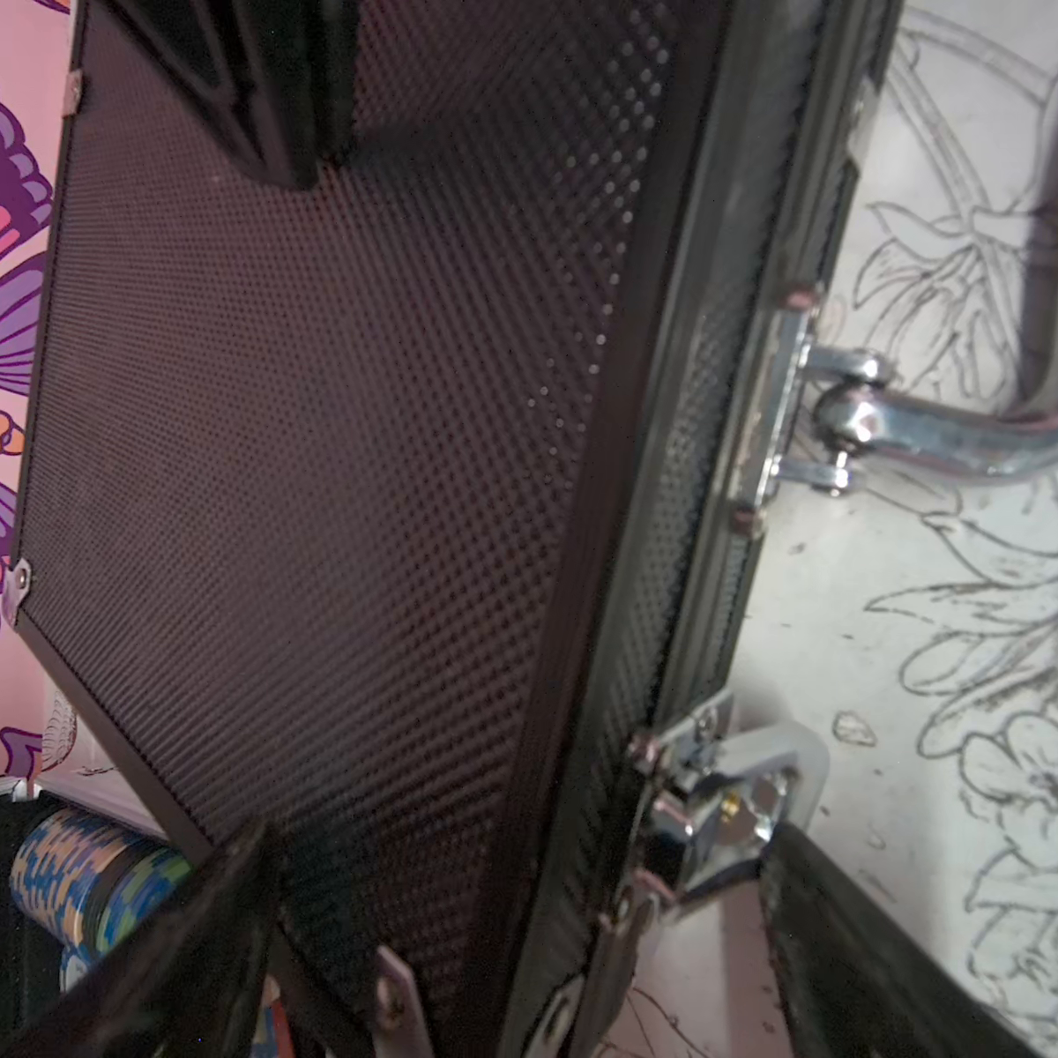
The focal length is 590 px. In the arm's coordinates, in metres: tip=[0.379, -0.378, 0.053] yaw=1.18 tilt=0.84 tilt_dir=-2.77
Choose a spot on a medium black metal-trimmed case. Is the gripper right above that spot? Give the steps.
Medium black metal-trimmed case: at (381, 548)
Going straight down, the gripper lands at: (522, 854)
Gap right in the picture ≈ -0.008 m
Gap up in the picture ≈ 0.045 m
Picture right, in the arm's axes = (cos(yaw), sin(yaw)) = (cos(1.18), sin(1.18)) = (0.381, 0.925)
Picture up, in the arm's axes = (-sin(yaw), cos(yaw)) = (-0.925, 0.381)
Move = gap right × picture right + gap up × picture up = -0.008 × (0.381, 0.925) + 0.045 × (-0.925, 0.381) = (-0.045, 0.010) m
New position = tip + move = (0.379, -0.378) + (-0.045, 0.010) = (0.334, -0.368) m
Length of the move = √((-0.045)² + 0.010²) = 0.046 m
Lined up (within 0.02 m)? 0.046 ≥ 0.02, so no
